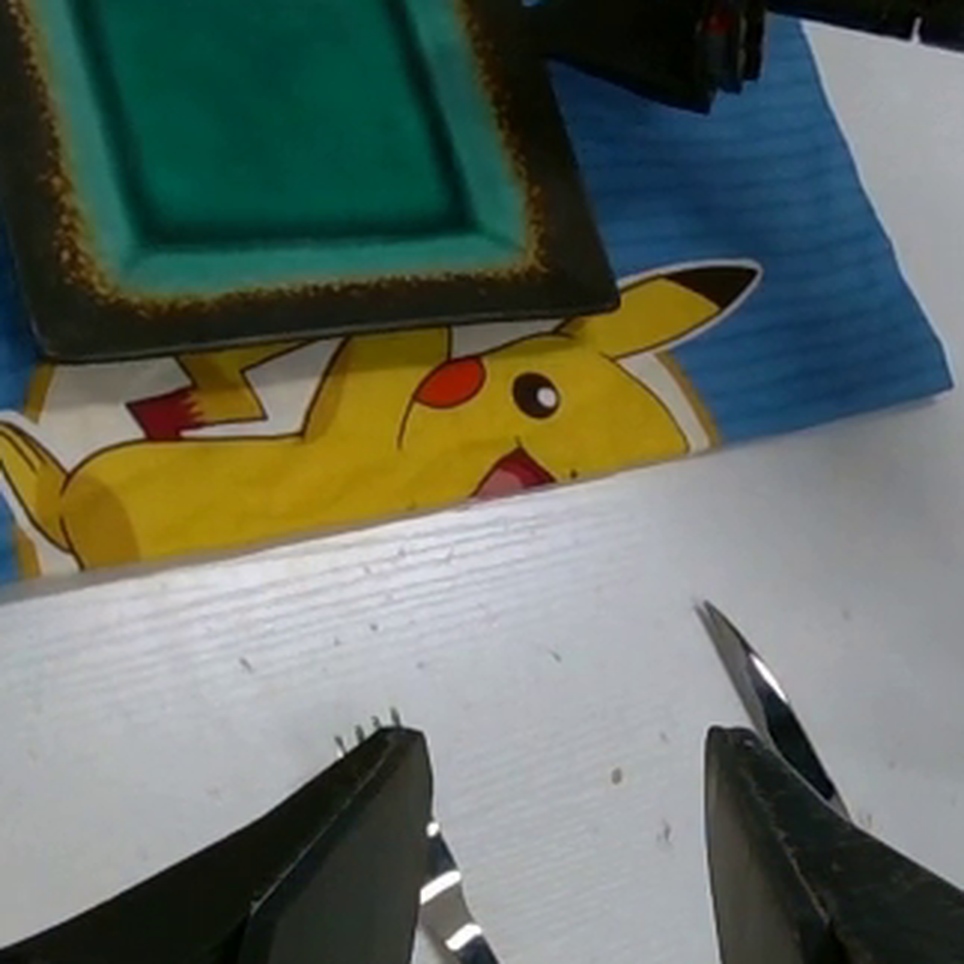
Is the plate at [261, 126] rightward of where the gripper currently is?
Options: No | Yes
No
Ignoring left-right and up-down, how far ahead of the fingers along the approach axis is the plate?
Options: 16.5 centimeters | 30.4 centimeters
30.4 centimeters
